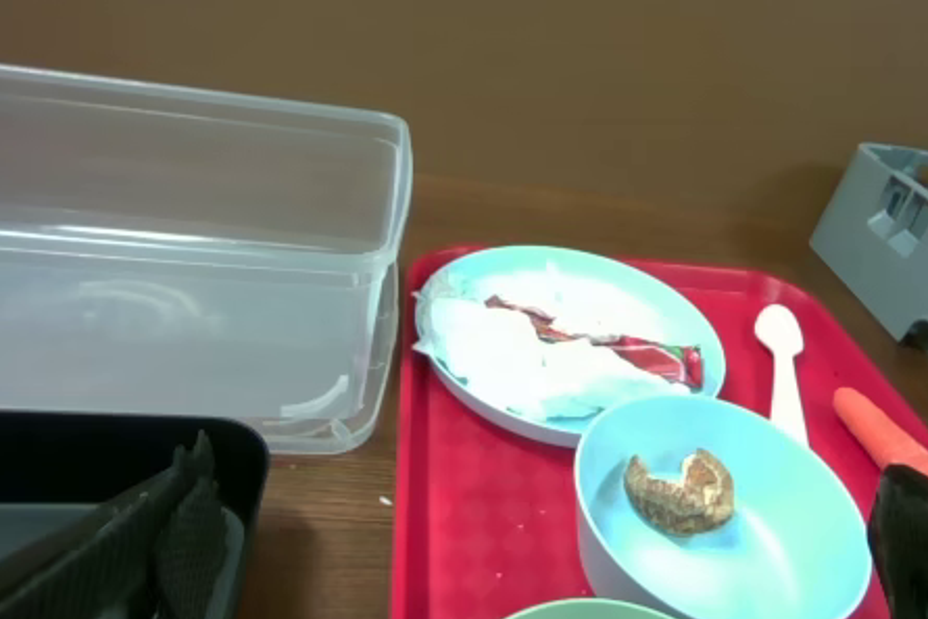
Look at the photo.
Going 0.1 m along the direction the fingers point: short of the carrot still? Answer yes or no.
Yes.

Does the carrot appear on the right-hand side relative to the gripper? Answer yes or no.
Yes.

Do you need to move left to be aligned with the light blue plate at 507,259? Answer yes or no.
Yes.

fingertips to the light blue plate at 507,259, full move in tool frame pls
Left: 0.028 m, down: 0.135 m, forward: 0.352 m.

